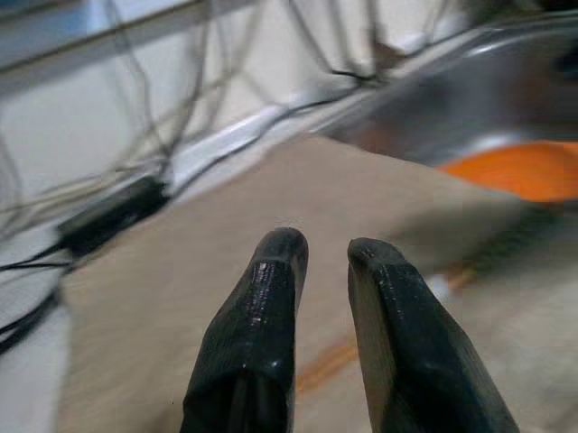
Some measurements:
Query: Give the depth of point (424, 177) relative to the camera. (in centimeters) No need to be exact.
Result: approximately 32 cm
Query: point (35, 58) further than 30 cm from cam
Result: yes
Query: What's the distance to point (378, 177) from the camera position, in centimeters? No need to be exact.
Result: approximately 34 cm
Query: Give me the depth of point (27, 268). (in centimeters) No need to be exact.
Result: approximately 39 cm
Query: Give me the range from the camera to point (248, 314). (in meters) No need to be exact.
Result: approximately 0.06 m
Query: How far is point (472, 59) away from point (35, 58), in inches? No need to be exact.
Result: approximately 24 in
